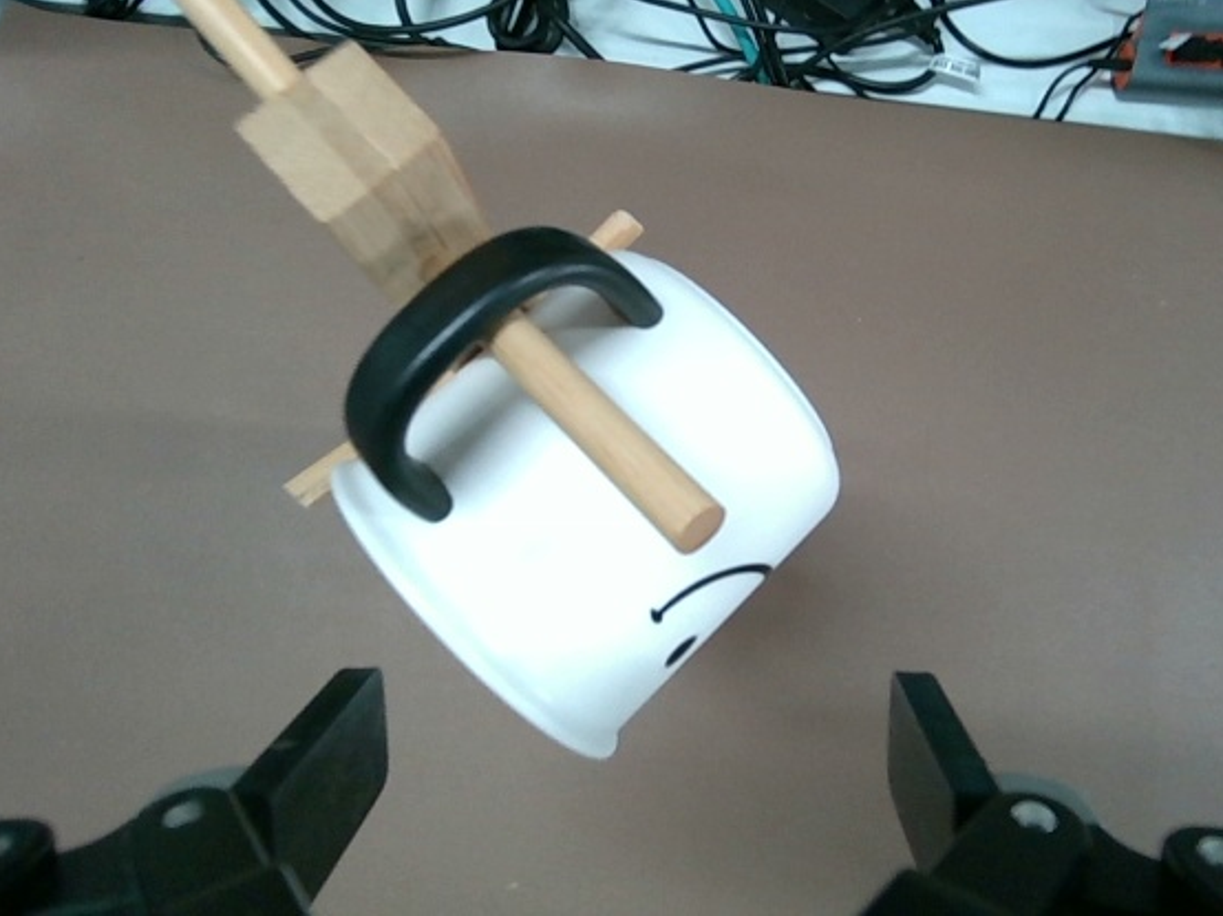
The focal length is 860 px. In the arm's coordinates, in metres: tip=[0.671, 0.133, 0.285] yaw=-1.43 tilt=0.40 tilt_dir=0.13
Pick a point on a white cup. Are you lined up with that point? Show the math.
White cup: at (544, 579)
Where the gripper would land: (645, 713)
Gap right in the picture ≈ -0.018 m
Gap up in the picture ≈ 0.027 m
Picture right, in the arm's axes = (cos(yaw), sin(yaw)) = (cos(-1.43), sin(-1.43)) = (0.140, -0.990)
Picture up, in the arm's axes = (-sin(yaw), cos(yaw)) = (0.990, 0.140)
Move = gap right * picture right + gap up * picture up = -0.018 * (0.140, -0.990) + 0.027 * (0.990, 0.140) = (0.024, 0.022) m
Goal = tip + move = (0.671, 0.133) + (0.024, 0.022) = (0.695, 0.155) m
Distance to move = sqrt(0.024^2 + 0.022^2) = 0.033 m
Lined up (within 0.02 m)? 0.033 >= 0.02, so no
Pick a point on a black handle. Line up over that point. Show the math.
Black handle: at (460, 307)
Where the gripper would land: (645, 713)
Gap right in the picture ≈ -0.027 m
Gap up in the picture ≈ 0.067 m
Picture right, in the arm's axes = (cos(yaw), sin(yaw)) = (cos(-1.43), sin(-1.43)) = (0.140, -0.990)
Picture up, in the arm's axes = (-sin(yaw), cos(yaw)) = (0.990, 0.140)
Move = gap right * picture right + gap up * picture up = -0.027 * (0.140, -0.990) + 0.067 * (0.990, 0.140) = (0.063, 0.036) m
Goal = tip + move = (0.671, 0.133) + (0.063, 0.036) = (0.734, 0.169) m
Distance to move = sqrt(0.063^2 + 0.036^2) = 0.073 m
Lined up before moving (within 0.02 m)? 0.073 >= 0.02, so no
